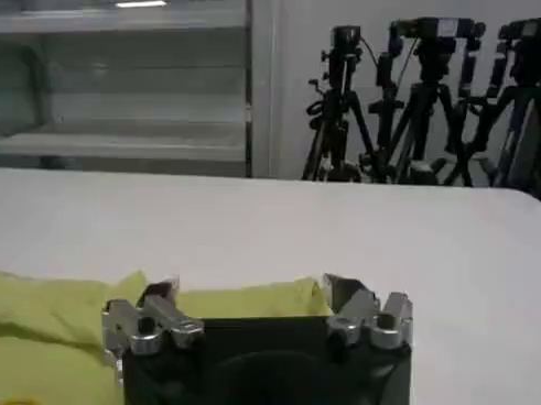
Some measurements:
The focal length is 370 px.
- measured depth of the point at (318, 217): 0.48 metres
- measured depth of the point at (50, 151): 1.11 metres
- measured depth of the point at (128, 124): 1.34 metres
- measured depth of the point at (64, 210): 0.49 metres
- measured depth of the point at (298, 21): 1.42 metres
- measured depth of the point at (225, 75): 1.35 metres
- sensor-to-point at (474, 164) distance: 1.34 metres
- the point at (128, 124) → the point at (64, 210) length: 0.94 metres
